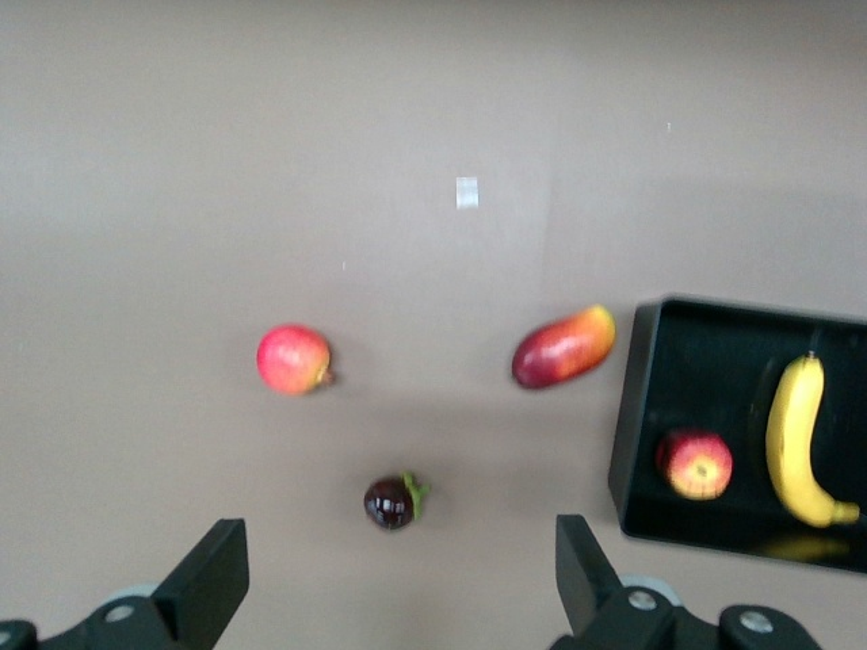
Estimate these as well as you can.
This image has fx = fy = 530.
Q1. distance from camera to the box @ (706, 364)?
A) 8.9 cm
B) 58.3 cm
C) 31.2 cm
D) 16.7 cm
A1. B)

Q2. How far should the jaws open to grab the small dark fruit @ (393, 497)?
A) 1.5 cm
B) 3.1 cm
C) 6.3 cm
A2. C)

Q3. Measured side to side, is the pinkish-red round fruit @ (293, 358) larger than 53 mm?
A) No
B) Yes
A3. B)

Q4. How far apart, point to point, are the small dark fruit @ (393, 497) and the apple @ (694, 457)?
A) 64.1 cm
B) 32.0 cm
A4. B)

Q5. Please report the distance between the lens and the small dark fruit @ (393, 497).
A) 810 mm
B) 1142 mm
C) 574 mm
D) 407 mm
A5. C)

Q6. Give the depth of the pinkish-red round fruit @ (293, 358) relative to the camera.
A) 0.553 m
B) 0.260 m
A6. A)

